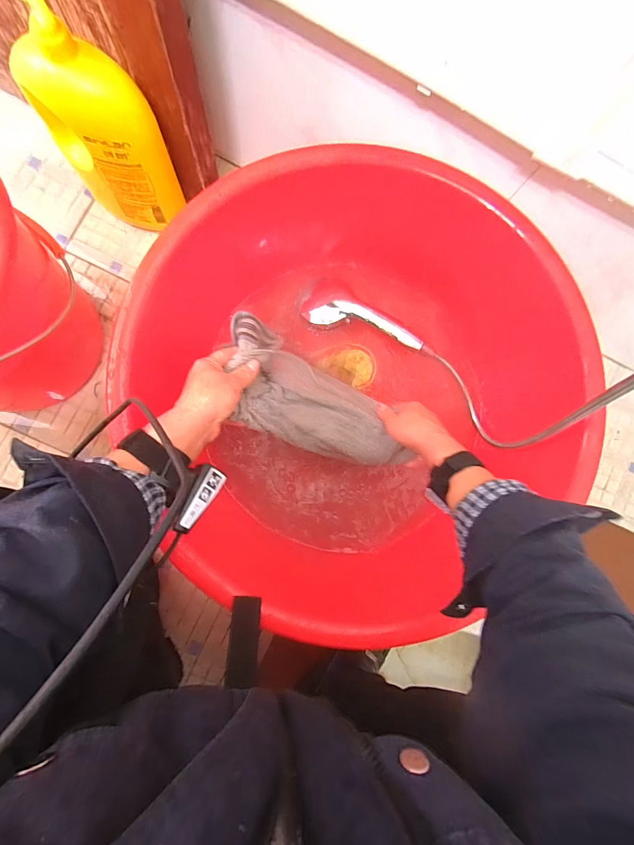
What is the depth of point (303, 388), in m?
0.44
